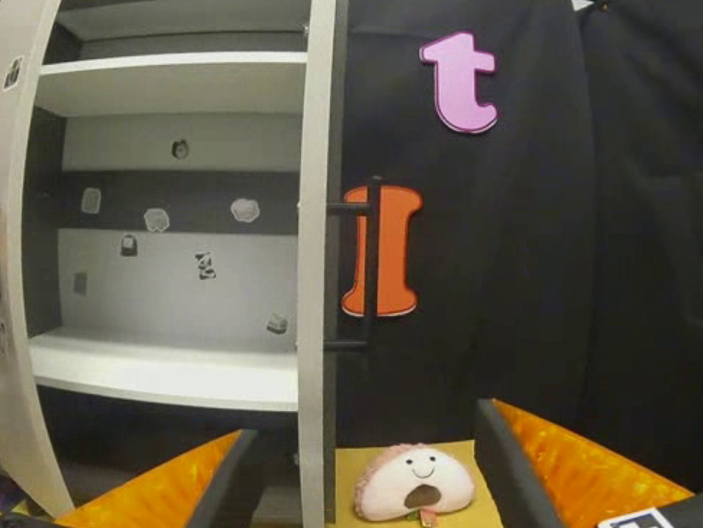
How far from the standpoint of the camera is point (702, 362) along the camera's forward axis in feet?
1.667

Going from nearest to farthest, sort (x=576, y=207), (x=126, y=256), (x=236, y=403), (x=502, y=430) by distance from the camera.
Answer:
1. (x=502, y=430)
2. (x=236, y=403)
3. (x=126, y=256)
4. (x=576, y=207)

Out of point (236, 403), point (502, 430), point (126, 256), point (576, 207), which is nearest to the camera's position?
point (502, 430)

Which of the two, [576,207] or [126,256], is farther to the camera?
[576,207]

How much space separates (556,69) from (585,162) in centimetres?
19.1

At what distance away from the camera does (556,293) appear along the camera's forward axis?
700 mm

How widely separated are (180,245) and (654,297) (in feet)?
2.210

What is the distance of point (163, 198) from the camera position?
50.1 cm

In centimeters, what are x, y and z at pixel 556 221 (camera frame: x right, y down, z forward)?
(33.2, -7.4, 69.2)

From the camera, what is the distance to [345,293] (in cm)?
67.8

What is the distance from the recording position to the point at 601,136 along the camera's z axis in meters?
0.686

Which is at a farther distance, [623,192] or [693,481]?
[623,192]

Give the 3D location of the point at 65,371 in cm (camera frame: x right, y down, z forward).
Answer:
(-26.5, 11.8, 36.1)

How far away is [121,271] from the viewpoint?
19.89 inches

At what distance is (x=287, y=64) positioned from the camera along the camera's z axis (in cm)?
33.1

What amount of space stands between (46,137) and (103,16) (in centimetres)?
17.1

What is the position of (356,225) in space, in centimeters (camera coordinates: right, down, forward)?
(0.7, -6.3, 67.2)

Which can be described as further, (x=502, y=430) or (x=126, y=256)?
(x=126, y=256)

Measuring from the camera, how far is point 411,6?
660mm

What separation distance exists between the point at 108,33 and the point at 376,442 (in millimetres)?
775

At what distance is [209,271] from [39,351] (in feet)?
0.733

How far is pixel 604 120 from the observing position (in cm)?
67.7

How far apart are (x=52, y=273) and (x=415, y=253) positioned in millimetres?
508
